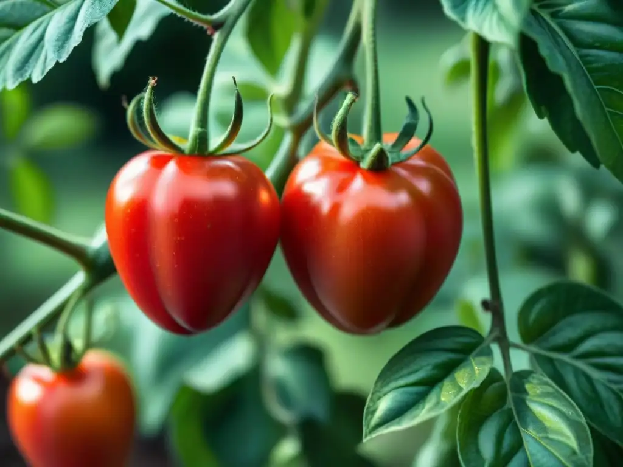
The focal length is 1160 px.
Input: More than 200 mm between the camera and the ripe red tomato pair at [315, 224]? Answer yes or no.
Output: yes
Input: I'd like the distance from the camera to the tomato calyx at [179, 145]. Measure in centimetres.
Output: 40.2 cm
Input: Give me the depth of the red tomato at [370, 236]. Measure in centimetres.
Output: 39.1 cm
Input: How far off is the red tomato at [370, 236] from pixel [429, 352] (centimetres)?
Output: 4.6 cm
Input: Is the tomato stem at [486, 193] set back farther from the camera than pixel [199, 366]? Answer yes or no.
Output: no
